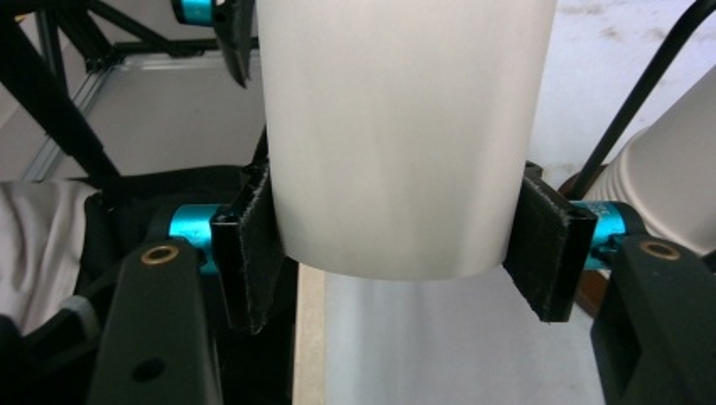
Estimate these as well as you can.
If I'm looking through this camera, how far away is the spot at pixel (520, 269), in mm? 90 millimetres
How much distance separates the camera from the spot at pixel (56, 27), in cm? 110.3 centimetres
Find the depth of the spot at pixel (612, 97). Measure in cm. 26.5 centimetres
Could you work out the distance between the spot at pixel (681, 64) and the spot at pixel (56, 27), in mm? 1483 millimetres
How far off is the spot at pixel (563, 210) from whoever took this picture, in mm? 74 millimetres
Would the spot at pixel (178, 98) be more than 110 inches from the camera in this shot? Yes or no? No
